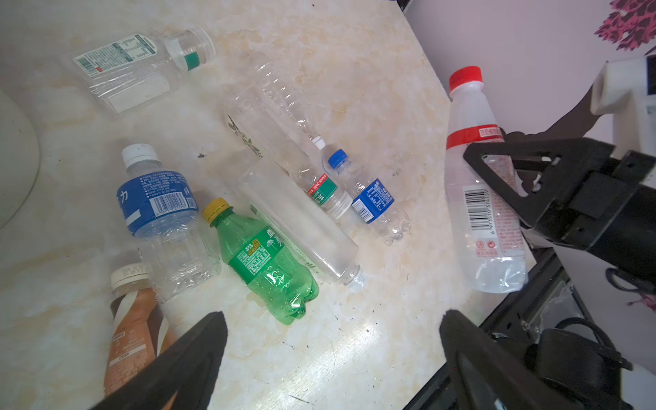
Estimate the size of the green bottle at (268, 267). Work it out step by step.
Real size ≈ 15.7 cm
Edges: (210, 202), (305, 309)
Apparent size = √((305 − 210)² + (309 − 202)²) = 143 px
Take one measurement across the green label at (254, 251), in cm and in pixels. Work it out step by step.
Real size ≈ 3.2 cm
Edges: (247, 243), (268, 265)
Apparent size = √((268 − 247)² + (265 − 243)²) = 30 px
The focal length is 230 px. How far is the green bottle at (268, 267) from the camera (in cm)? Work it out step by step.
Distance from the camera = focal length × real size / apparent size = 230 × 15.7 / 143 = 25.3 cm
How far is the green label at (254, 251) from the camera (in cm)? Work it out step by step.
Distance from the camera = focal length × real size / apparent size = 230 × 3.2 / 30 = 24.5 cm
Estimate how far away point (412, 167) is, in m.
0.458
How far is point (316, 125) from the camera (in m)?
0.405
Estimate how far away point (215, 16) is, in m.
0.392
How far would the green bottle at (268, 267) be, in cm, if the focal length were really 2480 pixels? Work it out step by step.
Distance from the camera = focal length × real size / apparent size = 2480 × 15.7 / 143 = 272.3 cm
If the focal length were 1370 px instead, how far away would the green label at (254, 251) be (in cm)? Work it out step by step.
Distance from the camera = focal length × real size / apparent size = 1370 × 3.2 / 30 = 146.1 cm
